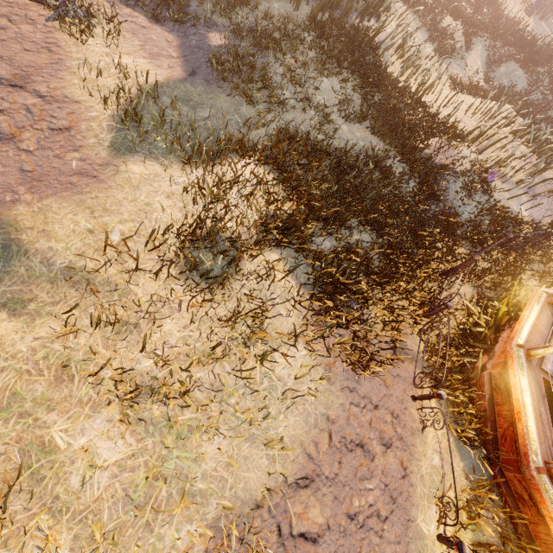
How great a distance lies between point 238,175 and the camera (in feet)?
17.0

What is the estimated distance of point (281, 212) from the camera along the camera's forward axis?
5.51m

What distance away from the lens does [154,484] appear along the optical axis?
300 centimetres

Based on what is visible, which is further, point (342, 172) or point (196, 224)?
point (342, 172)

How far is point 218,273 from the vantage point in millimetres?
4359

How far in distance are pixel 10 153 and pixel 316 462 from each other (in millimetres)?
6437

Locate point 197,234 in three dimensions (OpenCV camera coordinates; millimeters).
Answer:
(-1290, -684, 4512)

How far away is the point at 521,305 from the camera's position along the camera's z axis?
22.9 feet

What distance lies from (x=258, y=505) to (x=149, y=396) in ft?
6.08

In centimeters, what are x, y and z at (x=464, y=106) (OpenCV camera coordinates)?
(832, -751, 1223)

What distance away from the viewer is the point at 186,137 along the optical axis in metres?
5.45

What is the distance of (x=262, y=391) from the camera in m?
3.55

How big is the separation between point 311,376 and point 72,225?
4.20 metres

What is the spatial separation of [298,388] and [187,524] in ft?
6.57

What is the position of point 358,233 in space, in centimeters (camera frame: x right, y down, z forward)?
(201, -105, 680)

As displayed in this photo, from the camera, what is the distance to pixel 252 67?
720 cm

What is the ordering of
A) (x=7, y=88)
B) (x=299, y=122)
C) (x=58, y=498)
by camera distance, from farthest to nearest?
(x=299, y=122) > (x=7, y=88) > (x=58, y=498)

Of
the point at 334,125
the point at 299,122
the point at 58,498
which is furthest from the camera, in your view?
the point at 334,125

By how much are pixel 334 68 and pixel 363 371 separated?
959cm

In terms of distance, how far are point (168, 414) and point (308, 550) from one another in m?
2.38

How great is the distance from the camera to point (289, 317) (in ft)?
14.9

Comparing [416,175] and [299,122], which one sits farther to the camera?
[416,175]

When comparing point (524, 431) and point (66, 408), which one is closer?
point (66, 408)
